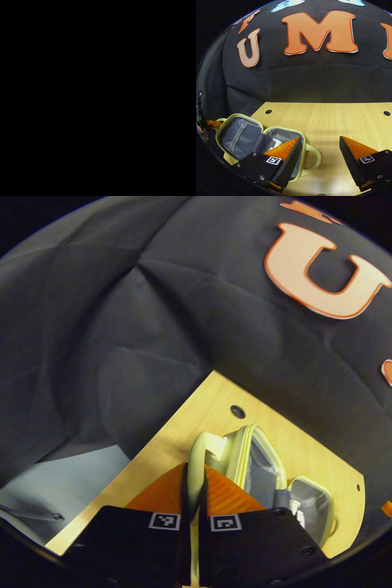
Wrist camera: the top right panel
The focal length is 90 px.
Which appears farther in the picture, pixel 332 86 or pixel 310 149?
pixel 332 86

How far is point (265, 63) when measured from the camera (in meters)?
0.546

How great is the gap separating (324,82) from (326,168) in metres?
0.510

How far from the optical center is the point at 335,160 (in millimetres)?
239

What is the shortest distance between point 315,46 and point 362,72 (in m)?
0.308

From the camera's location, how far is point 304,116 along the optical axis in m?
0.526

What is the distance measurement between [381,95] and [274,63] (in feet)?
2.536

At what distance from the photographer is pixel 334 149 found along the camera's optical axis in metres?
0.286

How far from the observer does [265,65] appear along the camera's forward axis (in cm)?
55.5

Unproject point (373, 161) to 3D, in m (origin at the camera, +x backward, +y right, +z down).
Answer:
(-0.037, 0.070, 0.068)

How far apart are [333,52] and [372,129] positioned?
505 mm

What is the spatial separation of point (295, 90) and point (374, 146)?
60.9 centimetres

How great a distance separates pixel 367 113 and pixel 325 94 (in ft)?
1.041

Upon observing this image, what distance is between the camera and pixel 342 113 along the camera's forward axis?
0.473m

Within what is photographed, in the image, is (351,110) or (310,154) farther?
(351,110)

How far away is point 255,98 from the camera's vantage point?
2.668 ft

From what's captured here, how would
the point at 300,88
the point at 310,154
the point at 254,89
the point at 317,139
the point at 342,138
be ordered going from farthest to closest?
1. the point at 254,89
2. the point at 300,88
3. the point at 317,139
4. the point at 310,154
5. the point at 342,138

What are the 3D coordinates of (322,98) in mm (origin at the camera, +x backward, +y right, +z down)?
(-601, 194, 5)

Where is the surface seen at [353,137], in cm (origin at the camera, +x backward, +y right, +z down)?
(-30.9, 26.4, 20.4)

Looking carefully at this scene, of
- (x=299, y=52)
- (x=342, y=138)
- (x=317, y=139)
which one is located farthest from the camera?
(x=299, y=52)

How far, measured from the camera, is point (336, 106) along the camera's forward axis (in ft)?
1.786

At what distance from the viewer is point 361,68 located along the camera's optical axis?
37.1 cm
